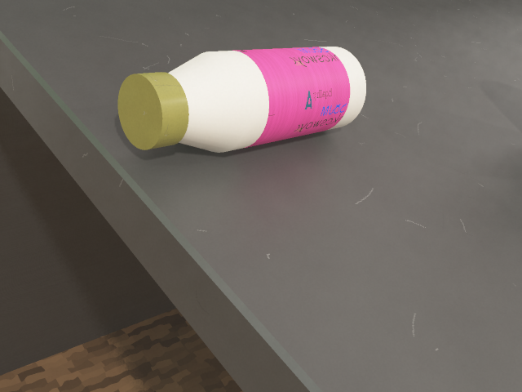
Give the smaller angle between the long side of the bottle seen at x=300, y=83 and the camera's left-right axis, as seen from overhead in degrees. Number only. 44
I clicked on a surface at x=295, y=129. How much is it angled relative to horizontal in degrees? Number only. 72
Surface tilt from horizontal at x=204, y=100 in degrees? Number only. 53
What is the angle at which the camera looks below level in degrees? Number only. 32
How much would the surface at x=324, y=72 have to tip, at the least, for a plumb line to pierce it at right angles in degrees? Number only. 35
